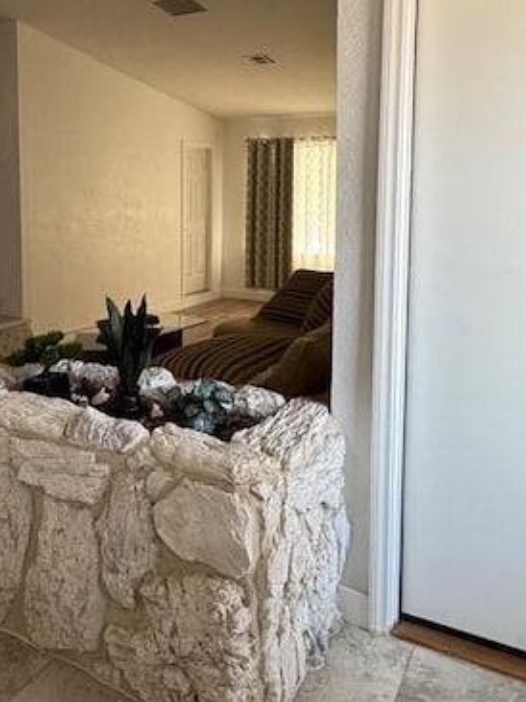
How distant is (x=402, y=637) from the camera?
227 cm

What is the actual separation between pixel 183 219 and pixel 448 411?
5796 mm

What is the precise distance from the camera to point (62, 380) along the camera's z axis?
2.23 metres

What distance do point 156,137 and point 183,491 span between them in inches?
224

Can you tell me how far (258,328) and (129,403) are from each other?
8.17 feet

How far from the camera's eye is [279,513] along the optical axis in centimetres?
172

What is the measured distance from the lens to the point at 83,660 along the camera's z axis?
78.7 inches

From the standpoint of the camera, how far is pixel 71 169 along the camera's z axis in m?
5.62

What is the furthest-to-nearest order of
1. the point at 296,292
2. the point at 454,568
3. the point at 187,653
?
the point at 296,292 > the point at 454,568 > the point at 187,653

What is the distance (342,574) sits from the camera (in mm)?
2288

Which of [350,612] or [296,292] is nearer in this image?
[350,612]

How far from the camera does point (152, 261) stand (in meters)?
7.06

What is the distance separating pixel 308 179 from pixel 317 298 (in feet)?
11.6

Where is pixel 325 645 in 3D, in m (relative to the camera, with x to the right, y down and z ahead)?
(0.15, 0.80, 2.15)

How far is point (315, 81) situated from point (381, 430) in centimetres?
481

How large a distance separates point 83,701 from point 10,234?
13.3ft

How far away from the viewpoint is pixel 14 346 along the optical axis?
17.1 ft

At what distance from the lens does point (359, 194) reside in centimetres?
201

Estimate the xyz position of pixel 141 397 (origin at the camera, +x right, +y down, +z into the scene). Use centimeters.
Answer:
(-39, 13, 213)

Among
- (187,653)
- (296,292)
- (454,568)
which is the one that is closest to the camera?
(187,653)

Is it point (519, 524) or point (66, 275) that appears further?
point (66, 275)

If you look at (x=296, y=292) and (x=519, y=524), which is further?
(x=296, y=292)

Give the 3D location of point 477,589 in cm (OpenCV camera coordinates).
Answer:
(58, 64, 221)
